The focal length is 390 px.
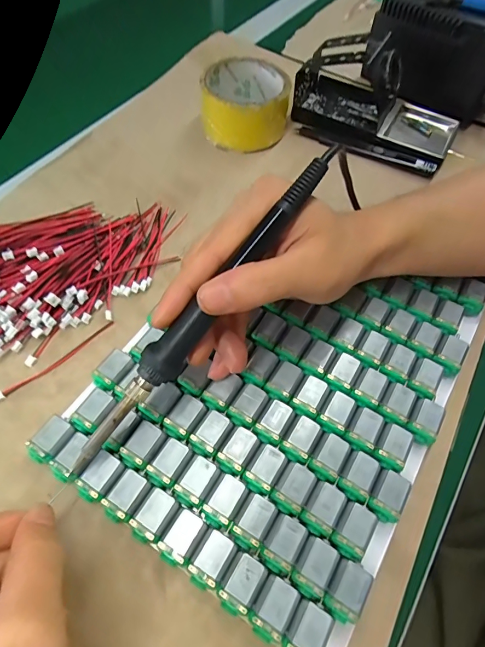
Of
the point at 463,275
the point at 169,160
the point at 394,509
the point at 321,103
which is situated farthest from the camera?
the point at 321,103

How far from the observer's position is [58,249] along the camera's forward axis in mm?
303

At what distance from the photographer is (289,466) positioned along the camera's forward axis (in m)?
0.234

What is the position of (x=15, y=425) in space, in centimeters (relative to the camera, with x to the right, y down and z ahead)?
(-14.6, 6.5, 25.3)

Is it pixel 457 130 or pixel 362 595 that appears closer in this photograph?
pixel 362 595

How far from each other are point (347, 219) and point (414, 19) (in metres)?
0.314

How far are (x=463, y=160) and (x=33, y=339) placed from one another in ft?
1.414

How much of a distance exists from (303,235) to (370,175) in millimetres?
234

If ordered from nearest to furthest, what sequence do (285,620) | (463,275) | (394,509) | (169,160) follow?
(285,620) < (394,509) < (463,275) < (169,160)

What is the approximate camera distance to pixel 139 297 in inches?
11.95

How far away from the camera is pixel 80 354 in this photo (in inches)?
10.92

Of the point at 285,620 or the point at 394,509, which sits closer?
the point at 285,620

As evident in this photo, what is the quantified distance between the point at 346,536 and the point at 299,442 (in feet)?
0.180

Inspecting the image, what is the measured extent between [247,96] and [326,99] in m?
0.089

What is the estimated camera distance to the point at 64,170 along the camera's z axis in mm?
368

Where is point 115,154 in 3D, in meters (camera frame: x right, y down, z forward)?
(-0.124, -0.165, 0.383)

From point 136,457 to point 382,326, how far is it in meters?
0.186

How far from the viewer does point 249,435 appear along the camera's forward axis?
0.238 meters

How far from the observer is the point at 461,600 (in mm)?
329

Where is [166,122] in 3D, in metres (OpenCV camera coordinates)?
(-0.079, -0.209, 0.411)

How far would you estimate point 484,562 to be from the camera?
0.338 m

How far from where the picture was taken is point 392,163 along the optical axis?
386mm

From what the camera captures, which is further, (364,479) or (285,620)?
(364,479)
